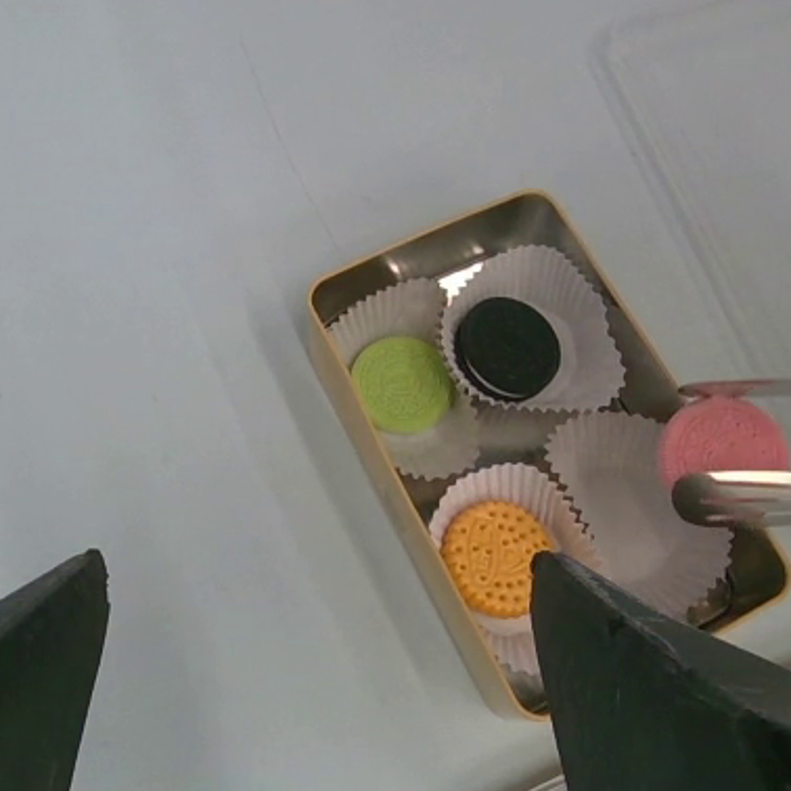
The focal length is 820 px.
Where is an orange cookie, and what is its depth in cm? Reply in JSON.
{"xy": [492, 540], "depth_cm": 32.8}
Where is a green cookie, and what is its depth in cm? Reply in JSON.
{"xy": [404, 383], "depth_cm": 35.5}
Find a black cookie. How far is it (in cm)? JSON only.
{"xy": [507, 346], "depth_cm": 34.9}
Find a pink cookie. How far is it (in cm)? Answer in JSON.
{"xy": [720, 432], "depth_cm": 28.5}
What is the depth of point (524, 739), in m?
0.323
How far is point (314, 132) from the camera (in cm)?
40.6
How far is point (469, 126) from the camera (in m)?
0.405
